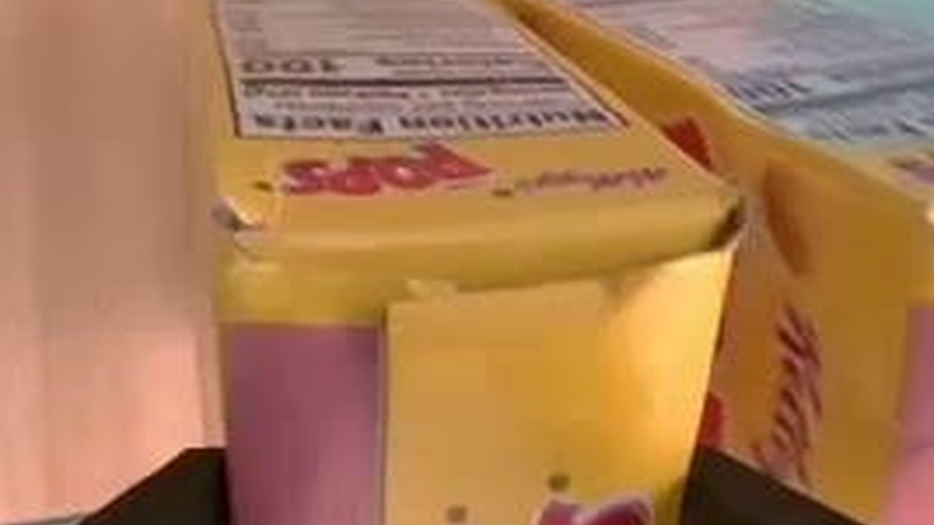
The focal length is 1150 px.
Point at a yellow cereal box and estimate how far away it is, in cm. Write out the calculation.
Position in the image: (460, 407)
Opposite edges: (224, 421), (706, 393)
Size in the image = sqrt((706 - 224)^2 + (421 - 393)^2) = 483 px
True size ≈ 4.0 cm
Distance = focal length * true size / size in the image = 1150 * 4.0 / 483 = 9.5 cm
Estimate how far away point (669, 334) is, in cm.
9.3
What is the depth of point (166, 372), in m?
0.223
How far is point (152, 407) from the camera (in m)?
0.225
